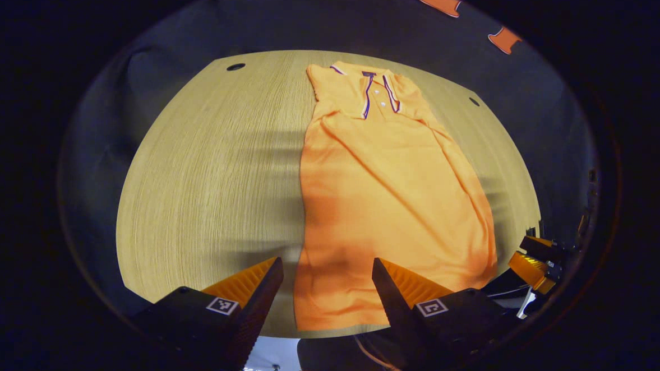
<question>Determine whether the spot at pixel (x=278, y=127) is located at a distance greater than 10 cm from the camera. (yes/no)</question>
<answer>yes</answer>
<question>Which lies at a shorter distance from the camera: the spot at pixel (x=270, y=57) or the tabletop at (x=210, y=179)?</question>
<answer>Closer: the tabletop at (x=210, y=179)</answer>
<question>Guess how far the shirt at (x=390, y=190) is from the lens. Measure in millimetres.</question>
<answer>I'd say 233 mm.</answer>
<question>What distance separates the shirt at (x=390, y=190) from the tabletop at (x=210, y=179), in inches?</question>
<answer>Roughly 9.9 in.</answer>
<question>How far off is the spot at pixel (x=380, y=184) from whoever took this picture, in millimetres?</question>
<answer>It's 235 mm away.</answer>
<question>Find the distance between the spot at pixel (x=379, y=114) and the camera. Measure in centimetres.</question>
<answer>Around 30.2 cm.</answer>
